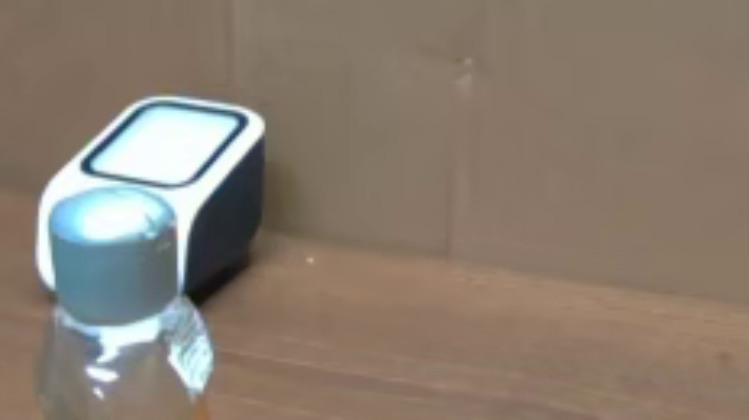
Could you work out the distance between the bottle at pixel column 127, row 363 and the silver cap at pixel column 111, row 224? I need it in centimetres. 4 centimeters
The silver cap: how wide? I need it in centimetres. 3 centimeters
